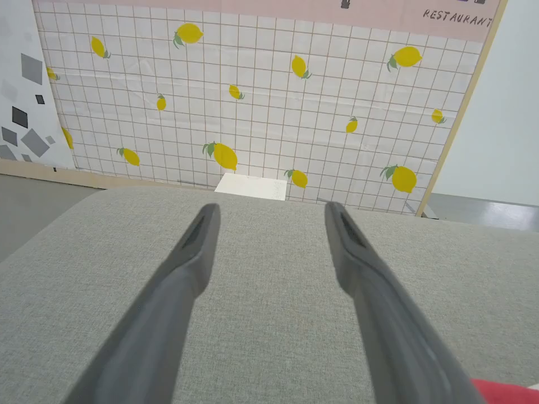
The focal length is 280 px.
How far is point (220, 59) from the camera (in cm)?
77.7
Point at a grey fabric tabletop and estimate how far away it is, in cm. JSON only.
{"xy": [268, 315], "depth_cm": 24.4}
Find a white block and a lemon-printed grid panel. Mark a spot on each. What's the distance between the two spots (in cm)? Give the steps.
White block: at (252, 187), depth ≈ 88.8 cm
Lemon-printed grid panel: at (263, 95), depth ≈ 81.3 cm
Gap across the image ≈ 27.1 cm
Depth gap = 88.8 − 81.3 = 7.5 cm
Straight-line distance = √(gap across the image² + depth gap²) = √(27.1² + 7.5²) = 28.1 cm
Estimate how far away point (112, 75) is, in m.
0.836
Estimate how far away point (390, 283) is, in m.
0.075
